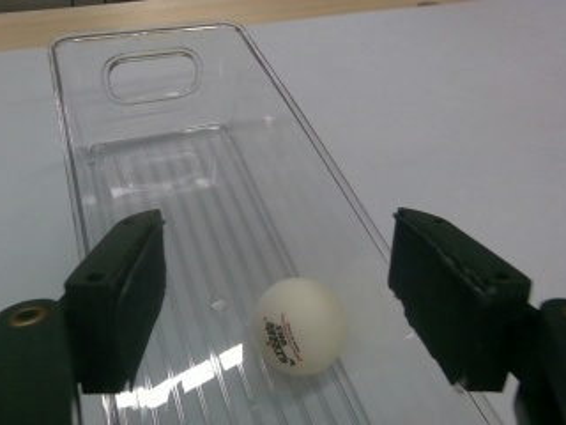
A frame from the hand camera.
The white ball is approximately 0.040 meters in width.
Relative to the camera, the white ball sits at a depth of 0.152 meters.
